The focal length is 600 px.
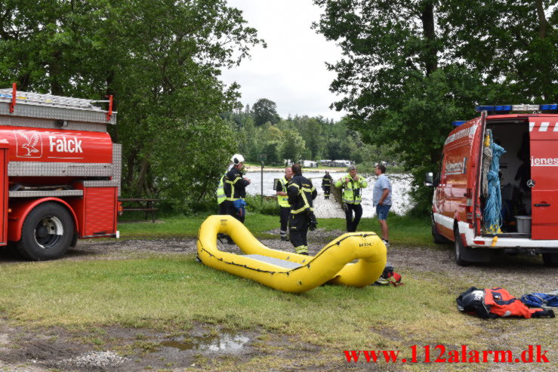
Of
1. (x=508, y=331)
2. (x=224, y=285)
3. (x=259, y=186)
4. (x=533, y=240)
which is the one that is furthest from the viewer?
(x=259, y=186)

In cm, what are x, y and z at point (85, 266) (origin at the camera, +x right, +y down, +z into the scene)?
(-315, 132, 973)

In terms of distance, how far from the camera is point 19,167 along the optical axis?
10352 mm

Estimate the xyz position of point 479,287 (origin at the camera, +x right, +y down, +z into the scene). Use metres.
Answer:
(2.97, 1.50, 8.88)

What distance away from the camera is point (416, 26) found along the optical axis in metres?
17.9

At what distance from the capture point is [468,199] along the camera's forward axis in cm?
1020

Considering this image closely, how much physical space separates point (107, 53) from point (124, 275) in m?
10.7

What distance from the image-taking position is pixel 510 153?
1205 centimetres

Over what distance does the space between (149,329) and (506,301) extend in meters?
4.05

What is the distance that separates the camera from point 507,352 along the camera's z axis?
217 inches

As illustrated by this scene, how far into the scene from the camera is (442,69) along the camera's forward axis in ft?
54.7

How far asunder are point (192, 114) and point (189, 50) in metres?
2.03

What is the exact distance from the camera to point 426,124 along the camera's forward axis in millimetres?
15414

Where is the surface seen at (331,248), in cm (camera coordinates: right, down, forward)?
(64, 75, 719)

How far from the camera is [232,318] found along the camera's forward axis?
643 cm

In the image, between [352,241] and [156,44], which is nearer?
[352,241]

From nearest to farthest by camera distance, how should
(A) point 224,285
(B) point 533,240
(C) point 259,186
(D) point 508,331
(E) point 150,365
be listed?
(E) point 150,365 → (D) point 508,331 → (A) point 224,285 → (B) point 533,240 → (C) point 259,186

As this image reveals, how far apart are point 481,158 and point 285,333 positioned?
218 inches

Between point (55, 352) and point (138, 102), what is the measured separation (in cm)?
1527

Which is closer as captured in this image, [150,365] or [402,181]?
[150,365]

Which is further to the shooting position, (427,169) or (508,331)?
(427,169)

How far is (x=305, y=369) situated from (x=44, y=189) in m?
7.60

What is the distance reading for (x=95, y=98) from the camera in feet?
60.6
